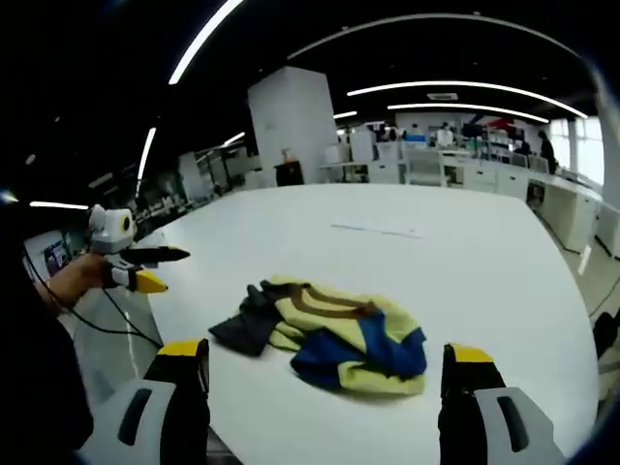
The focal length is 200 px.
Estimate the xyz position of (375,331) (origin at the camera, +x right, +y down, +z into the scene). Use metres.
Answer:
(0.066, 0.101, 0.230)

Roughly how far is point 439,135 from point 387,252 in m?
5.334

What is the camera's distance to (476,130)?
333.7cm

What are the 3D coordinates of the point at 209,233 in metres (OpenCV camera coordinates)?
(-0.505, -0.066, 0.835)

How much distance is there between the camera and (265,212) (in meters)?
0.934

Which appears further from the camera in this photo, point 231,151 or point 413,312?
point 231,151

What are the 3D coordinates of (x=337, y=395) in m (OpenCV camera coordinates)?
(0.020, 0.175, 0.199)

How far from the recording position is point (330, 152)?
2656 mm

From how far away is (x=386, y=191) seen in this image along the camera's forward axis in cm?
90.8

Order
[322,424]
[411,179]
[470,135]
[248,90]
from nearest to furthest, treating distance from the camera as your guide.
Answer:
[322,424], [411,179], [248,90], [470,135]

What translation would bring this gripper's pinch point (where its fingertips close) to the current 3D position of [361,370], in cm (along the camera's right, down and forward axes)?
(3.5, 8.4, 7.4)

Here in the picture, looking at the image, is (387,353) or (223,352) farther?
(223,352)

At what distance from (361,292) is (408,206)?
1.573 feet

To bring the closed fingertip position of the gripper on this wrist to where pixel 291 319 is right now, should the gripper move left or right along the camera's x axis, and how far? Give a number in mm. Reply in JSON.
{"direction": "left", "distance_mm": 54}

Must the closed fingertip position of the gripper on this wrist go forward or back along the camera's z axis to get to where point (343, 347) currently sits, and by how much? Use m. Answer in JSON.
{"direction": "forward", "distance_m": 0.096}

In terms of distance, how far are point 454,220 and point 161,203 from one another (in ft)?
18.032

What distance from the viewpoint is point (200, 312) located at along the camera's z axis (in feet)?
1.230

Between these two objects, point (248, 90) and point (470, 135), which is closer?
point (248, 90)

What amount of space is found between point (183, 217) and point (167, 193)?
378.1cm

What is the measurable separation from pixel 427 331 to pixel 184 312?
481mm

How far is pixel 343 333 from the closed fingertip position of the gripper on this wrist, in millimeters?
114

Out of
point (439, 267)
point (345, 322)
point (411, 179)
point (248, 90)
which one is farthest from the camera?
point (248, 90)

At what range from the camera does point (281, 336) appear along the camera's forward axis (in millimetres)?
286

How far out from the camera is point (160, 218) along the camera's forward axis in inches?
150.80

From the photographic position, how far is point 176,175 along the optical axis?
3.998 m

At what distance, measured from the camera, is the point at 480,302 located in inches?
9.78

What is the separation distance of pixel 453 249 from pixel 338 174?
9.819ft
